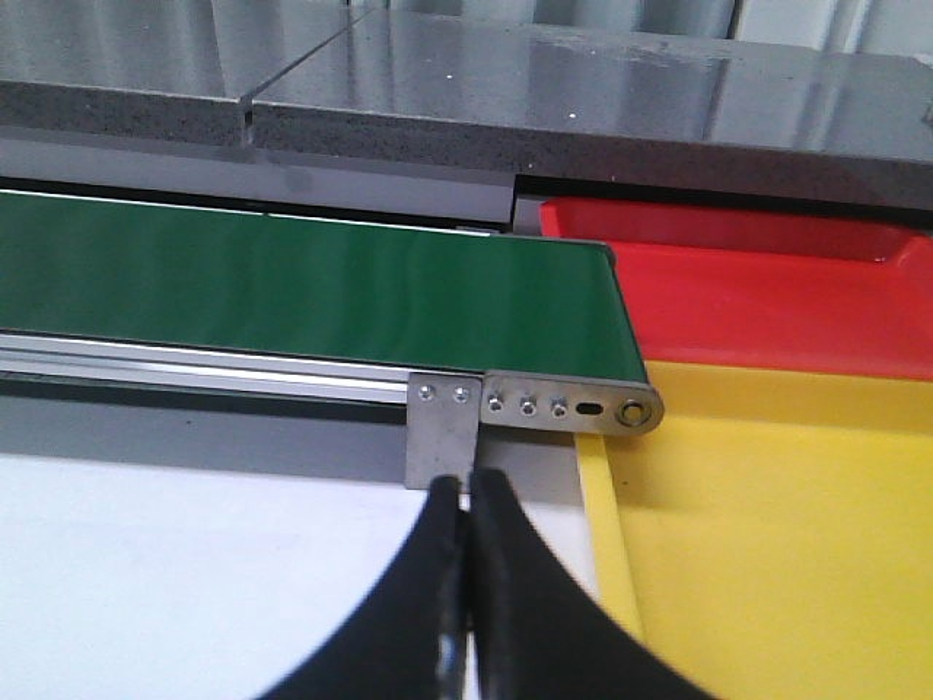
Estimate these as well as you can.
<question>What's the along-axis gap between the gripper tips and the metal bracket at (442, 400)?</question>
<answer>19.4cm</answer>
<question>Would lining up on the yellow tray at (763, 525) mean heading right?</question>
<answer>yep</answer>
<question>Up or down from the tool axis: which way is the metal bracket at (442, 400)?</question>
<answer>down</answer>
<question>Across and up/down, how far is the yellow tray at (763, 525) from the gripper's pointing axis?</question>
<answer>13.8cm to the right; 13.5cm down</answer>
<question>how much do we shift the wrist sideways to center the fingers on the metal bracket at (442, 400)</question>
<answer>1.3cm to the left</answer>
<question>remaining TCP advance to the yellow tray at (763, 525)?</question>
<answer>19.2cm</answer>
